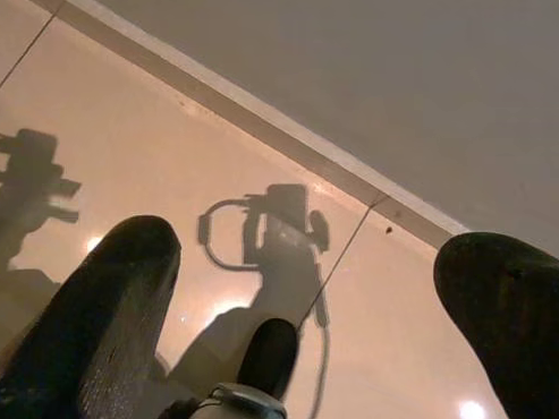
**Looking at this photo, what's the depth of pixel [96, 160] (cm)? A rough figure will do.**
68 centimeters

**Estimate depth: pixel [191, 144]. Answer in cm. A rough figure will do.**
69 centimeters

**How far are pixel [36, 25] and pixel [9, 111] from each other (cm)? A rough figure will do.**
14 centimeters

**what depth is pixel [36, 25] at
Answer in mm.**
706 millimeters

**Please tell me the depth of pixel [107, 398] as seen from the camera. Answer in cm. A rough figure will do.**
7 centimeters

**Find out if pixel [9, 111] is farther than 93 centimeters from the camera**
No

